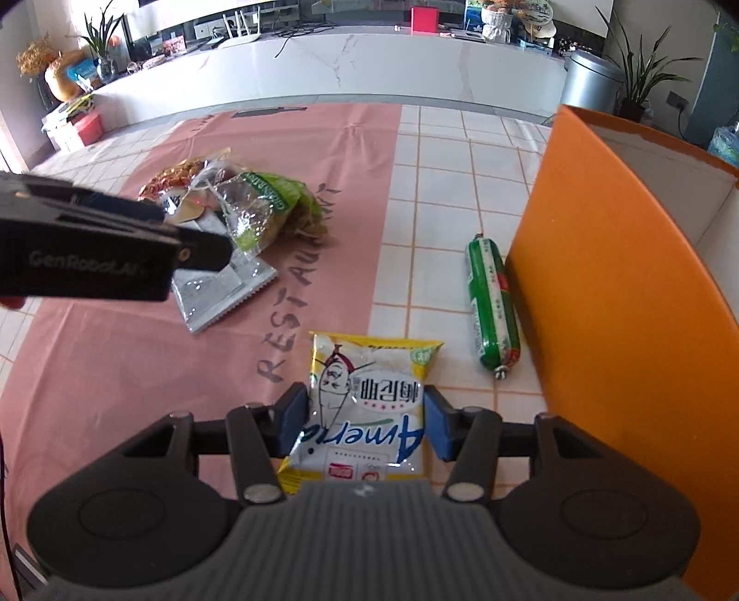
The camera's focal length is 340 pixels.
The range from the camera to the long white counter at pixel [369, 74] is 1.256 metres.
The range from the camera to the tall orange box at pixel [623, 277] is 0.100 metres.
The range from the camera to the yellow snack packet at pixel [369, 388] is 0.135 metres.
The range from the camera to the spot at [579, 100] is 1.009 metres.
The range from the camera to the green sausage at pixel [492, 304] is 0.173 metres.
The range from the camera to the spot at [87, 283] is 0.079 metres.
